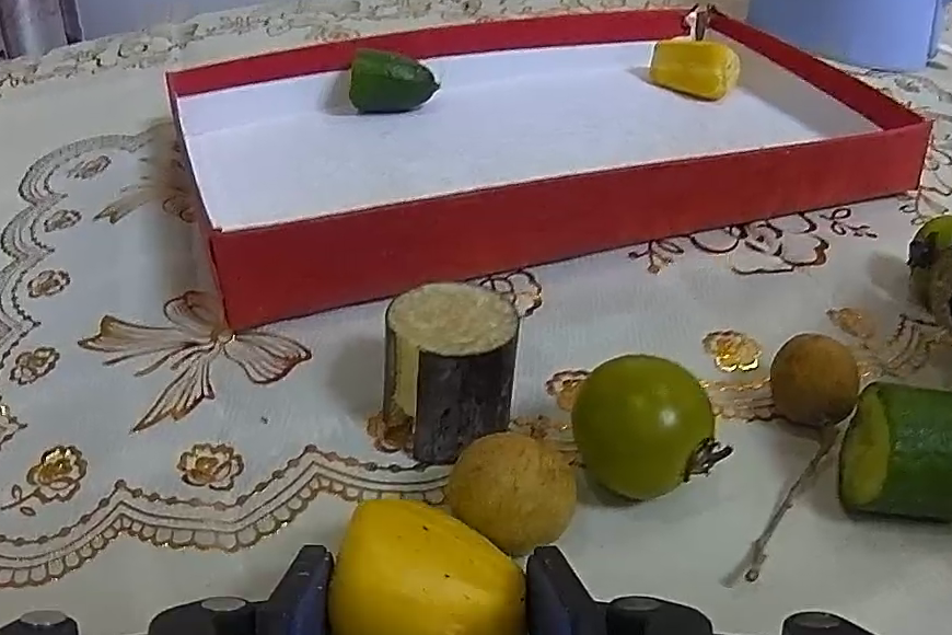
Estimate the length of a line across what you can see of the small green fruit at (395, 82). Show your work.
Real span ≈ 4.4 cm
Edges: (347, 82), (438, 82)
Apparent span = 438 - 347 = 91 px
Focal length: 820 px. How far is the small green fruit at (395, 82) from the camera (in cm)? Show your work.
Depth = focal length × real span / apparent span = 820 × 4.4 / 91 = 39.6 cm
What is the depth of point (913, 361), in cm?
23.9
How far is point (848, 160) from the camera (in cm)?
30.1
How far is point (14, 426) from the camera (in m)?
0.224
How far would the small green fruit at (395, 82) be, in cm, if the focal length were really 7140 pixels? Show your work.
Depth = focal length × real span / apparent span = 7140 × 4.4 / 91 = 345.2 cm
